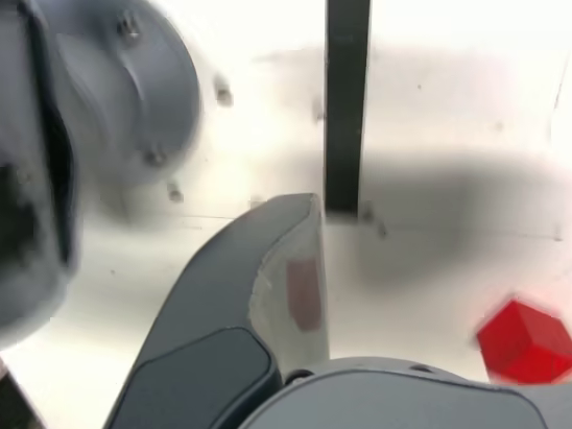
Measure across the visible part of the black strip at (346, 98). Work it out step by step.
Actual size ≈ 1.9 cm
Edges: (326, 98), (364, 99)
Apparent size = √((364 - 326)² + (99 - 98)²) = 38 px
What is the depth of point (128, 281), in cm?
28.8
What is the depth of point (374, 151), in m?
0.218
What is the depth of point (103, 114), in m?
0.167
